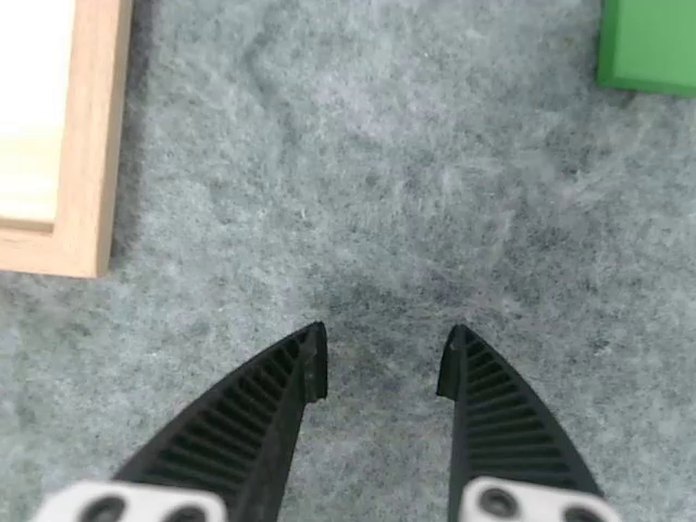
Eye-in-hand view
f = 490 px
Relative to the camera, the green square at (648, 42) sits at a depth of 5.2 in.
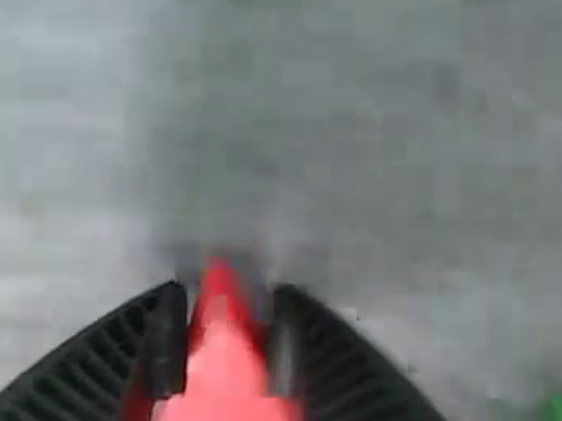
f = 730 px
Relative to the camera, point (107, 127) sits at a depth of 4.6 in.
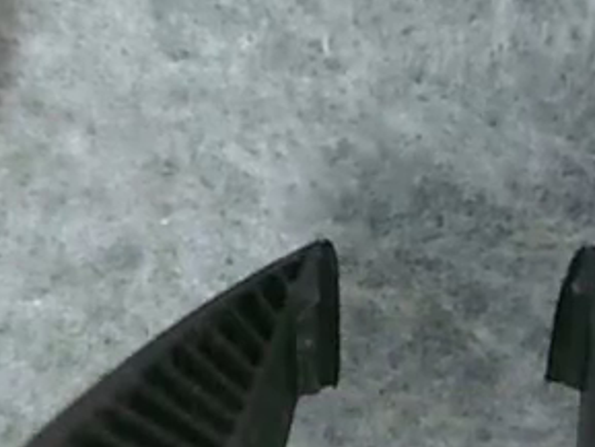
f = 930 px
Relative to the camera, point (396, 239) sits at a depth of 5.5 in.
